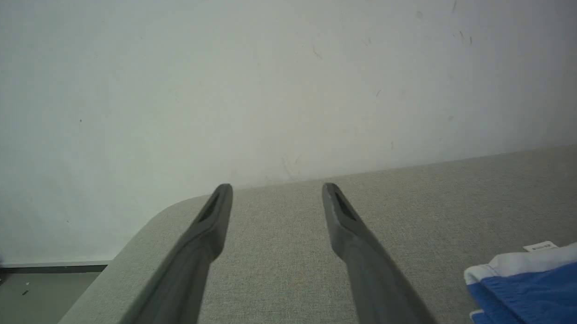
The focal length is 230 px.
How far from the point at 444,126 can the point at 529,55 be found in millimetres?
202

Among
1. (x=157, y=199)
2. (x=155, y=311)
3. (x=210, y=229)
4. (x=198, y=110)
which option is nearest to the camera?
(x=155, y=311)

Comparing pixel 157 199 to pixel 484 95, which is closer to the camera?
pixel 484 95

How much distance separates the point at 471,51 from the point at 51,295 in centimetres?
156.9

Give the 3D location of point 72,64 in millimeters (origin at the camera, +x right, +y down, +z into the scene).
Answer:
(-494, -224, 482)

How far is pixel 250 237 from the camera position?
32.6cm

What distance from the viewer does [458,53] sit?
1.419 ft

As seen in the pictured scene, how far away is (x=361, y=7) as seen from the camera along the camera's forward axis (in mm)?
409

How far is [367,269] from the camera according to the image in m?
0.064

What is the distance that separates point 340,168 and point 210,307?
0.424m

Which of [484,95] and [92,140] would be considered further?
[92,140]

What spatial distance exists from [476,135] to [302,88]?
0.411 metres

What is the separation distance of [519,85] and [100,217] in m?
1.174

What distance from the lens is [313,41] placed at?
44.2 centimetres

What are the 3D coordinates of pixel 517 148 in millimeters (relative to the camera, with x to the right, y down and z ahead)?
(536, -32, 514)

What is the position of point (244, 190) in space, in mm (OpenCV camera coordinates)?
(-94, 60, 479)

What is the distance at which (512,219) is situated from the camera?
0.245 metres

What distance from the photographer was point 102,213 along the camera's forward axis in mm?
706

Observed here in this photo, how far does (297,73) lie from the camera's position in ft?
1.553

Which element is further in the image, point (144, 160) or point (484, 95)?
point (144, 160)

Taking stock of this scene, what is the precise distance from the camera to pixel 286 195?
41.4cm

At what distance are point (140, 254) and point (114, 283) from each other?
5.3cm

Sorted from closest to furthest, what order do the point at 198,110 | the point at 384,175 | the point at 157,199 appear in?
the point at 384,175, the point at 198,110, the point at 157,199
